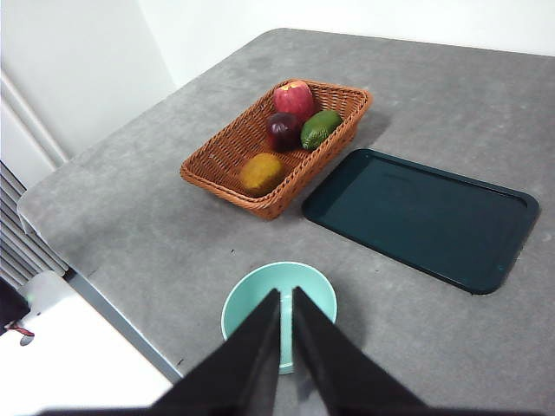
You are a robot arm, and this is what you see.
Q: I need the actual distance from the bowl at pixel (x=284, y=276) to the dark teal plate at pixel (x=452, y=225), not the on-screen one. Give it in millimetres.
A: Approx. 220 mm
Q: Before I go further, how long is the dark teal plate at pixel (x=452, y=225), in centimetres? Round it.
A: Approx. 27 cm
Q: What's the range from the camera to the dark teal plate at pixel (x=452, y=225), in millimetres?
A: Approx. 483 mm
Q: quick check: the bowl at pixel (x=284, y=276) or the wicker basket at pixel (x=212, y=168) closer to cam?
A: The bowl
